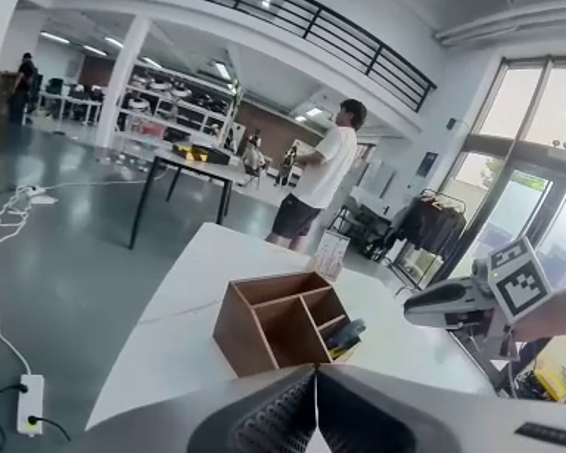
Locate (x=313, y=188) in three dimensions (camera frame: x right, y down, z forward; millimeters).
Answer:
(236, -309, 1766)

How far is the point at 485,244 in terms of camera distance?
2.271m

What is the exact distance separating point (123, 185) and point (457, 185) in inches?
192.28

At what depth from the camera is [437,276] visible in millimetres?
2761

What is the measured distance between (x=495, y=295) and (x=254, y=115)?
6462 millimetres

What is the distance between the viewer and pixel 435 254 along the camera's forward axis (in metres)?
2.621

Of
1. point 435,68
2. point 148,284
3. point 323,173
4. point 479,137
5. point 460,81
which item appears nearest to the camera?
point 148,284

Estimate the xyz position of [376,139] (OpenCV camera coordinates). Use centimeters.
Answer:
(229.7, -225.2, 522.2)

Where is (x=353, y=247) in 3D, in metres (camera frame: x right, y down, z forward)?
(1.300, 0.371, 3.997)

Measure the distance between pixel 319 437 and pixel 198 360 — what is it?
204 mm

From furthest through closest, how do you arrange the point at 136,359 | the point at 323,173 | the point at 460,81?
the point at 460,81
the point at 323,173
the point at 136,359

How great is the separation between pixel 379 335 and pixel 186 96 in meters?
4.403

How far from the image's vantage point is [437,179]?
3.246 meters

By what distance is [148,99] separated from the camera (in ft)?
12.087

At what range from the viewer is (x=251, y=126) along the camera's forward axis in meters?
5.870

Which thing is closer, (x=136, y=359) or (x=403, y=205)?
(x=136, y=359)

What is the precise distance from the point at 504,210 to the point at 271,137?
5.234 m

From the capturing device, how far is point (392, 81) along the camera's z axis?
3.706 m

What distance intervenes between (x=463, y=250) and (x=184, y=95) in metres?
5.016

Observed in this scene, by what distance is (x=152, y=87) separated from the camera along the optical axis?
3.404 meters

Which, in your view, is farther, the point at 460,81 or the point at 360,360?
the point at 460,81

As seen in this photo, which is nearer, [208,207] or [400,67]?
[208,207]

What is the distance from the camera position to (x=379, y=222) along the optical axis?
386.5 centimetres
